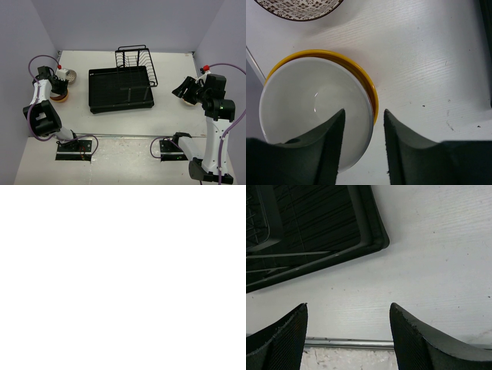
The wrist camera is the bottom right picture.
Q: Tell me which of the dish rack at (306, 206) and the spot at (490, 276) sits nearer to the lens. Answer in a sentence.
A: Of the two, the dish rack at (306, 206) and the spot at (490, 276), the one nearest the camera is the spot at (490, 276).
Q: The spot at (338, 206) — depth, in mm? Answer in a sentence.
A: The spot at (338, 206) appears at a camera distance of 449 mm.
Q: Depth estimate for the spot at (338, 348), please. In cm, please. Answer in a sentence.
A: In camera coordinates, the spot at (338, 348) has a depth of 51.0 cm.
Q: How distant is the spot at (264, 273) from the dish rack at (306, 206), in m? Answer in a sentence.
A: A straight line from the dish rack at (306, 206) to the spot at (264, 273) would be 0.204 m long.
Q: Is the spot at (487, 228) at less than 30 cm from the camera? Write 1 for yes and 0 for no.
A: 0
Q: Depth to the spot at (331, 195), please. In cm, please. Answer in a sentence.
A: The spot at (331, 195) has a depth from the camera of 45.4 cm.
